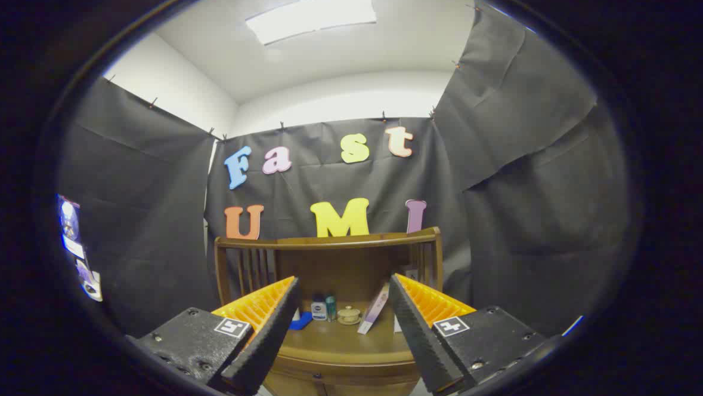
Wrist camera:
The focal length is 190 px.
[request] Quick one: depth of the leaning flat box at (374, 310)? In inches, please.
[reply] About 21.4 inches.
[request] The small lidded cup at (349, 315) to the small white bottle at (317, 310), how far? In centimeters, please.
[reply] About 15.0 centimeters.
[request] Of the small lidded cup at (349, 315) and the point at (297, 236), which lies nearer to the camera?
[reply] The small lidded cup at (349, 315).
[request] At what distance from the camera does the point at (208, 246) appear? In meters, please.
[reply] About 1.108 meters.
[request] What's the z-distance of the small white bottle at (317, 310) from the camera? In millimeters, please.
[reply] About 677 millimeters.
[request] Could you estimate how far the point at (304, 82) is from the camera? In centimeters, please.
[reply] About 252.0 centimeters.
